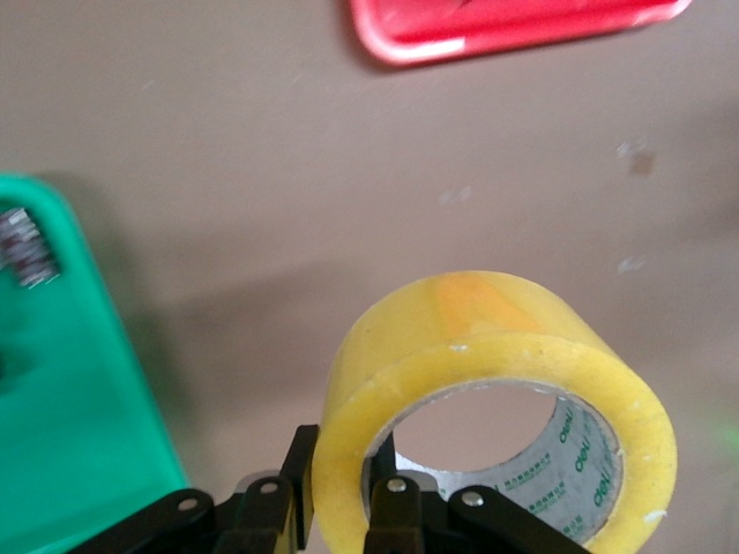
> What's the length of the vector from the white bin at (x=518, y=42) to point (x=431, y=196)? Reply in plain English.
I don't see any white bin in this image.
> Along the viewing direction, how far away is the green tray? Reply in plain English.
The green tray sits 0.365 meters from the camera.
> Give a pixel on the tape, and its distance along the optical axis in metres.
(x=497, y=346), 0.116 meters
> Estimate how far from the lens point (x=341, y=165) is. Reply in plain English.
The depth of point (x=341, y=165) is 0.387 meters.
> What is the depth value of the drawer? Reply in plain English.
I can't tell, because I don't see any drawer.
